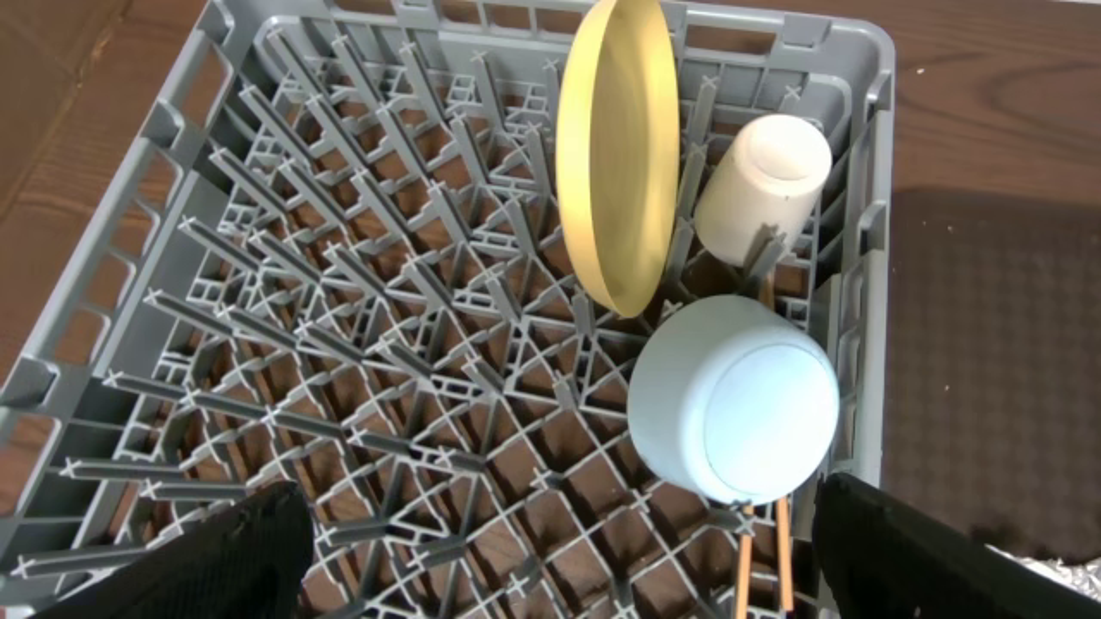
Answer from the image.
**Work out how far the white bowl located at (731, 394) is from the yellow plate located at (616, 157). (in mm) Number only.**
167

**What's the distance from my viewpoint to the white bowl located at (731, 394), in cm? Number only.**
28

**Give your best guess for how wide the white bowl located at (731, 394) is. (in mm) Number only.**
107

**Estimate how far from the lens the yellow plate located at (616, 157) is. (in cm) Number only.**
36

